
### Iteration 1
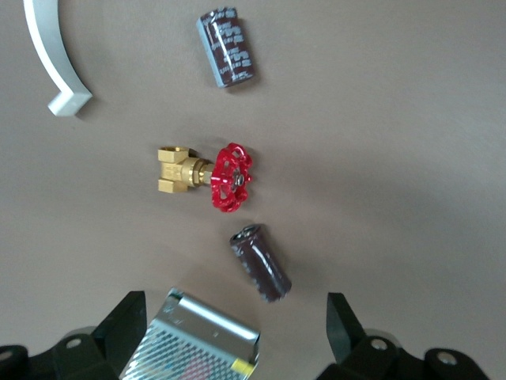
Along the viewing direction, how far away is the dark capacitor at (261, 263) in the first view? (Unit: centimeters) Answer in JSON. {"answer_cm": 25.2}

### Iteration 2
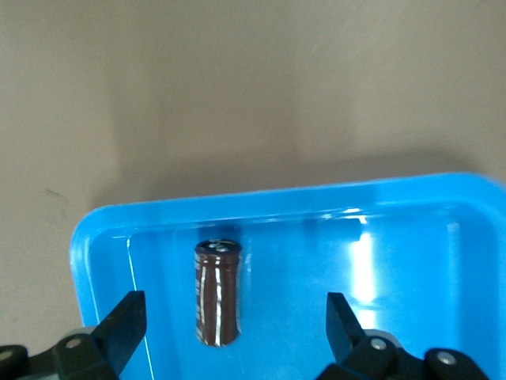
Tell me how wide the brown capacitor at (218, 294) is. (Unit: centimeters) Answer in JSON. {"answer_cm": 2.5}
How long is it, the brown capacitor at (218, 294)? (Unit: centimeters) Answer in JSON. {"answer_cm": 6.6}

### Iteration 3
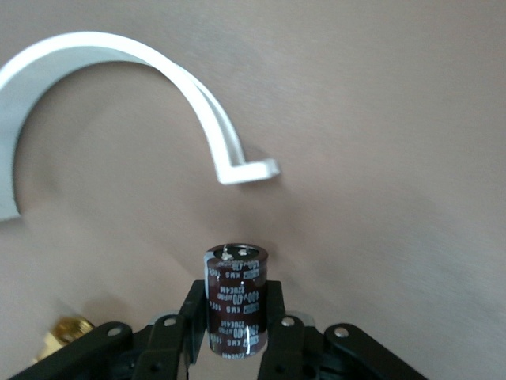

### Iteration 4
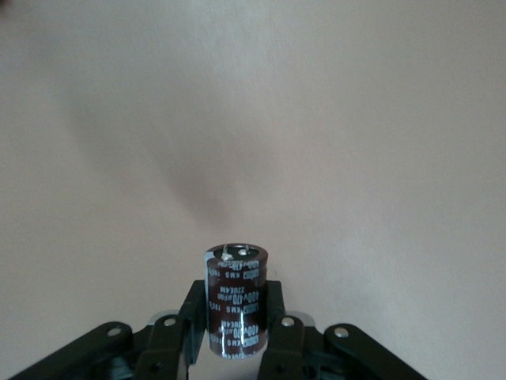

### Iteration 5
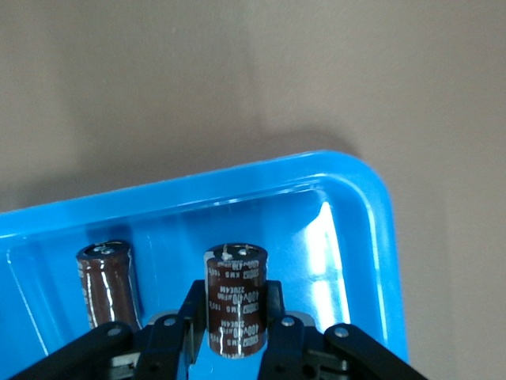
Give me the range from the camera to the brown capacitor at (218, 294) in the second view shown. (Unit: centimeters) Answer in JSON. {"answer_cm": 18.8}
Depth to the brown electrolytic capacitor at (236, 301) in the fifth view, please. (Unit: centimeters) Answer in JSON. {"answer_cm": 13.6}
